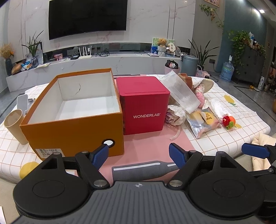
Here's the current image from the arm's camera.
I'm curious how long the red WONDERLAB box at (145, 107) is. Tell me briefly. Looks like 15.4cm.
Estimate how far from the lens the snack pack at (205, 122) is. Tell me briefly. 34.3cm or so.
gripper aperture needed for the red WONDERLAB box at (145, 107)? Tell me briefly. I'd put it at 11.0cm.
